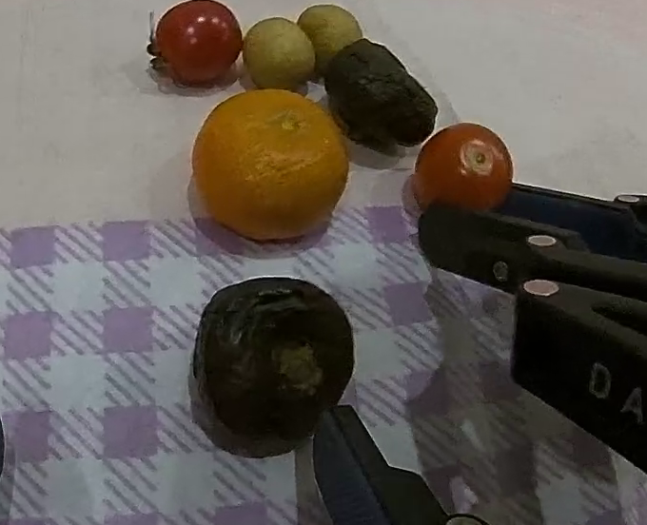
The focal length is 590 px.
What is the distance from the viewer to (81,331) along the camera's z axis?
0.445 ft

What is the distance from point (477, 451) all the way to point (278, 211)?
83 mm

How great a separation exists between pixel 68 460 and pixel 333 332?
6.7 centimetres

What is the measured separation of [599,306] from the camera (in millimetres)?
96

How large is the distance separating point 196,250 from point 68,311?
0.126 ft

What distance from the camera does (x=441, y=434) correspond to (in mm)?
149

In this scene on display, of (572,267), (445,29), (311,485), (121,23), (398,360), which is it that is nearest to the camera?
(572,267)

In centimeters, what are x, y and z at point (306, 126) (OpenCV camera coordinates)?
(-0.3, -3.5, 14.8)

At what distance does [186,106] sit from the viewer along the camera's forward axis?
0.18 metres

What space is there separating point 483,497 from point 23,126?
17.3cm

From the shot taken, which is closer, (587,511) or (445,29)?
(587,511)

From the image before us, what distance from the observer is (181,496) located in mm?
124

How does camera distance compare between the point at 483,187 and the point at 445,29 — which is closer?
the point at 483,187

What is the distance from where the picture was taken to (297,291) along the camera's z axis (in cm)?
12.8

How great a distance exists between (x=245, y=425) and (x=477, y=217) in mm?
79

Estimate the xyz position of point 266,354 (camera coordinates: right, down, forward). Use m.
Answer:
(-0.012, 0.019, 0.121)

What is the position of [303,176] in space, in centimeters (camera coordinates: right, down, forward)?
(-0.5, -2.1, 14.4)

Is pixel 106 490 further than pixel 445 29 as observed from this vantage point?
No

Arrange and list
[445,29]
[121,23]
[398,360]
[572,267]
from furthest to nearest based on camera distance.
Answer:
[445,29], [121,23], [398,360], [572,267]

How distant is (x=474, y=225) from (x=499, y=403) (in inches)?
1.97

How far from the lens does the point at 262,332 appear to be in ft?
0.40

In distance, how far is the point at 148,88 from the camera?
18.1 cm

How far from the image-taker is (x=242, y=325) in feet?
0.40
